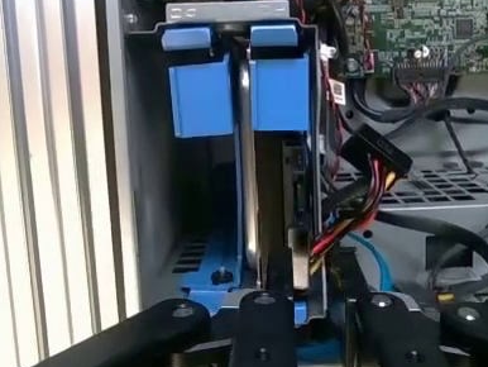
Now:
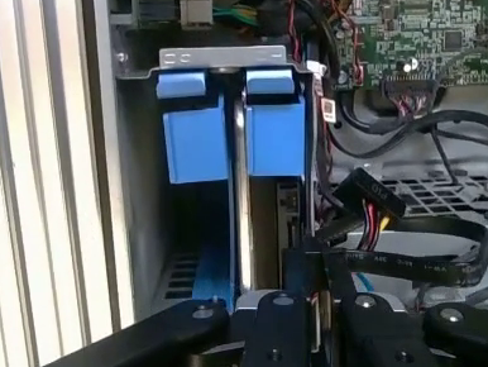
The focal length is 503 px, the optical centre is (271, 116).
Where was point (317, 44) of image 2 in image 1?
[326, 28]
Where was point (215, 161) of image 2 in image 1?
[220, 118]
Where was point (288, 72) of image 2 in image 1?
[292, 26]
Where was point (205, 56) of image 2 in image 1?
[210, 11]
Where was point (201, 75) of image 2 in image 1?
[206, 29]
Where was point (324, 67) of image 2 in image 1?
[332, 49]
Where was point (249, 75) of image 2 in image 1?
[253, 29]
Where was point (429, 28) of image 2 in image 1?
[439, 15]
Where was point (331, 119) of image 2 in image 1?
[341, 101]
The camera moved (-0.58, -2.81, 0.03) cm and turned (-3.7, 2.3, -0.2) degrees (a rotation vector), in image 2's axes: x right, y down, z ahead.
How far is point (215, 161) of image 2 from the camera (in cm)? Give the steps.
Same point in image 1: (220, 118)
Lens distortion: small
With the camera's turn undone = (220, 118) rotated by (3.7, -2.3, 0.2) degrees = (199, 85)
Parallax in y = 85 - 161 = -76 px
Pixels from centre = 85 - 116 = -31 px
Depth = (focal length · move down - pixels from centre · move ahead) / parallax = (503 · (-2.81) - (-31) · 0.03) / (-76) = (-1413.43 - (-0.93)) / (-76) = -1412.5 / (-76) = 18.6 cm
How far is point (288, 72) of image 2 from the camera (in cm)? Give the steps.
Same point in image 1: (292, 26)
Lens distortion: small
With the camera's turn undone = (292, 26) rotated by (3.7, -2.3, 0.2) degrees = (272, -8)
Parallax in y = -8 - 72 = -80 px
Pixels from centre = -8 - 116 = -124 px
Depth = (focal length · move down - pixels from centre · move ahead) / parallax = (503 · (-2.81) - (-124) · 0.03) / (-80) = (-1413.43 - (-3.72)) / (-80) = -1409.71 / (-80) = 17.6 cm
